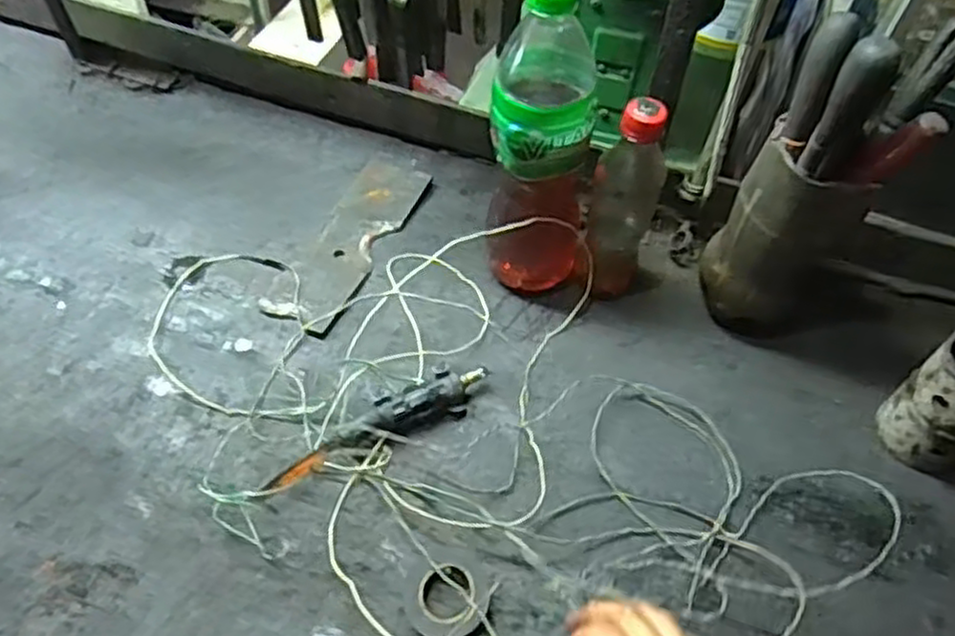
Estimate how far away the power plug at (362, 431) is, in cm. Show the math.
Edge pixels: (261, 487), (468, 404)
Real size: about 17.1 cm
Size in pixels = sqrt((468 - 261)^2 + (487 - 404)^2) = 223 px
Focal length: about 750 px
Distance = focal length * real size / size in pixels = 750 * 17.1 / 223 = 57.5 cm
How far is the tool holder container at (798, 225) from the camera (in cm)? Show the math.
Edge pixels: (814, 179), (729, 330)
Real size: about 13.8 cm
Size in pixels = sqrt((814 - 729)^2 + (330 - 179)^2) = 173 px
Distance = focal length * real size / size in pixels = 750 * 13.8 / 173 = 59.8 cm
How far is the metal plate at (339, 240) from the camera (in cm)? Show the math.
Edge pixels: (402, 167), (290, 319)
Real size: about 17.8 cm
Size in pixels = sqrt((402 - 290)^2 + (319 - 167)^2) = 189 px
Distance = focal length * real size / size in pixels = 750 * 17.8 / 189 = 70.6 cm
